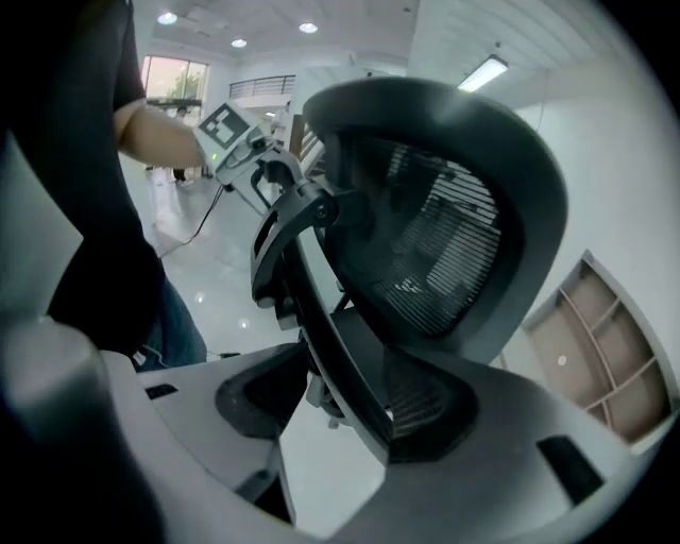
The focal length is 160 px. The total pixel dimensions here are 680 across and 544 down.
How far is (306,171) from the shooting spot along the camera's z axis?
2659mm
